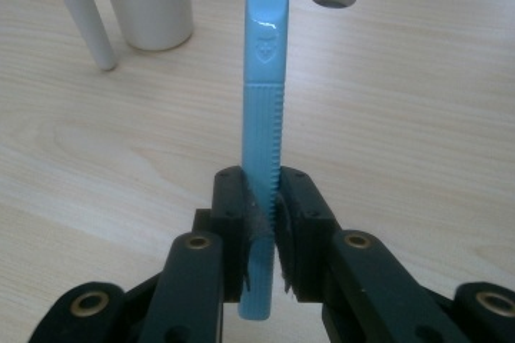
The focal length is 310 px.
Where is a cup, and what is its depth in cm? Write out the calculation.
Pixel: (155, 20)
Edges: (119, 25), (192, 25)
Apparent size = 192 - 119 = 73 px
Physical size: about 6.5 cm
Depth = focal length * physical size / apparent size = 310 * 6.5 / 73 = 27.6 cm
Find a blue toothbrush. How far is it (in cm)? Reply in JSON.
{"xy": [256, 132], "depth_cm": 7.9}
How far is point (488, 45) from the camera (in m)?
0.283
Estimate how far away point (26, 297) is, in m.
0.173
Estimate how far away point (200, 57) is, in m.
0.286
